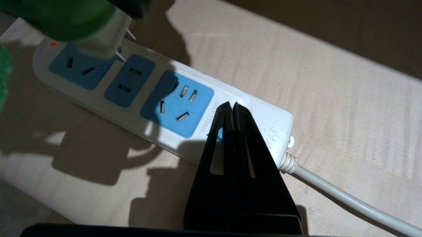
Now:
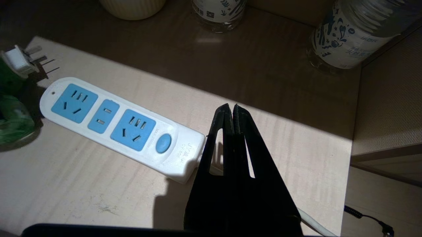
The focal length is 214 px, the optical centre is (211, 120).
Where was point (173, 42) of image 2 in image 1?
out of view
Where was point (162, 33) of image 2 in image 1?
out of view
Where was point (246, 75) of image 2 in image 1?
out of view
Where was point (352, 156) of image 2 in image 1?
out of view
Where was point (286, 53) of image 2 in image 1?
out of view
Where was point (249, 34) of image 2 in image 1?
out of view
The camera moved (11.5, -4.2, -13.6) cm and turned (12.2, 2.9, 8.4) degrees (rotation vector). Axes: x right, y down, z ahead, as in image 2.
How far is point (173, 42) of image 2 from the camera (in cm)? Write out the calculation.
Same point in image 1: out of view, so can't triangulate
Depth by eye ~ 28.8 cm
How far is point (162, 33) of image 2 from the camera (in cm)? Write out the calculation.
Same point in image 1: out of view, so can't triangulate
Depth by eye ~ 29.2 cm
